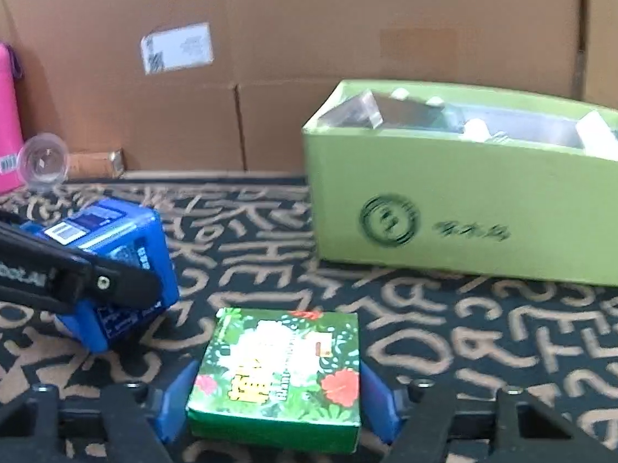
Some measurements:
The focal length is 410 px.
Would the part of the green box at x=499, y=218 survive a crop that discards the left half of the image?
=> yes
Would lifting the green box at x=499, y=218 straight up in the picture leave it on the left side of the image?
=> no
